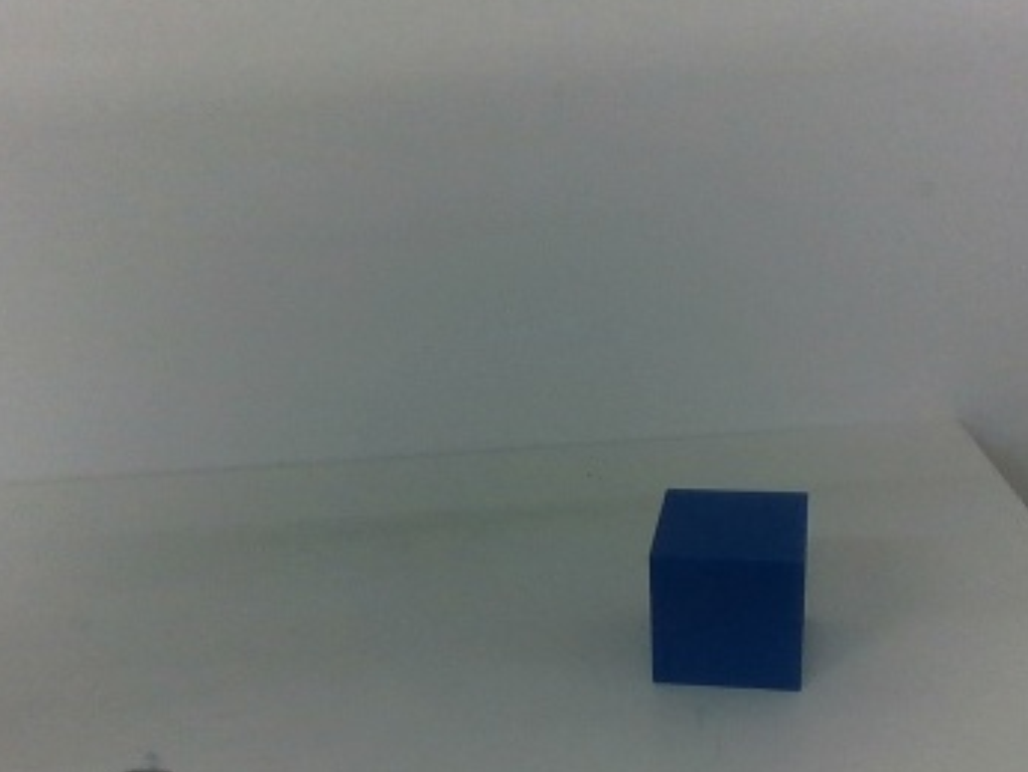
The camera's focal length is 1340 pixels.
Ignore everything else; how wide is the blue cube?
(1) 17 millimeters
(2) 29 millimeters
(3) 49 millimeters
3
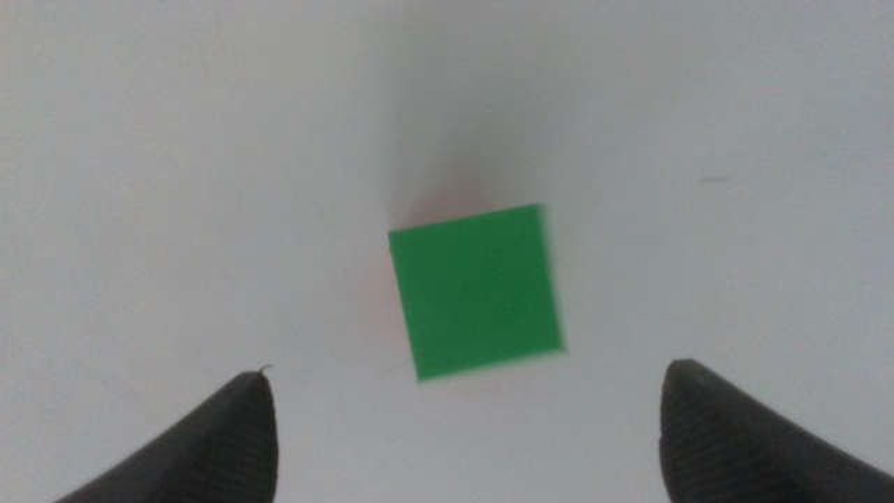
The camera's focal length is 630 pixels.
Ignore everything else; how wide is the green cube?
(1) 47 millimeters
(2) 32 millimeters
1
